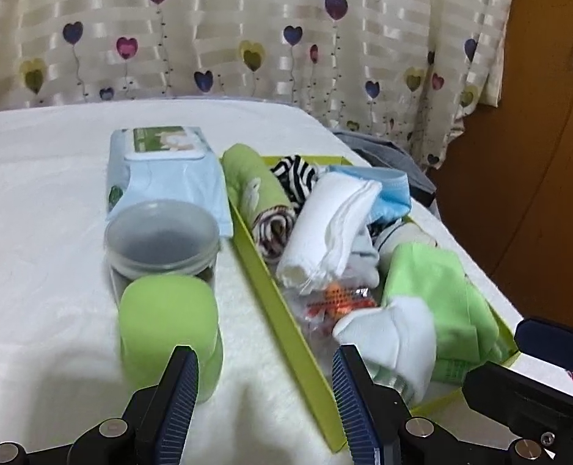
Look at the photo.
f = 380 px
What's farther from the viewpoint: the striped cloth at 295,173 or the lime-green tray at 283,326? The striped cloth sits farther back.
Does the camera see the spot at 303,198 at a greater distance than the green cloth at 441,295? Yes.
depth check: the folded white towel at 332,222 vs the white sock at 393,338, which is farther The folded white towel is the more distant one.
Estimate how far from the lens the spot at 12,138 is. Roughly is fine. Looks like 407 mm.
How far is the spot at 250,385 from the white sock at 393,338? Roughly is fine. Best guess: 87 mm.
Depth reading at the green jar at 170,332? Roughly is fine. The green jar at 170,332 sits about 158 mm away.
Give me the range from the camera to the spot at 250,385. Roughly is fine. I'd estimate 205 mm.
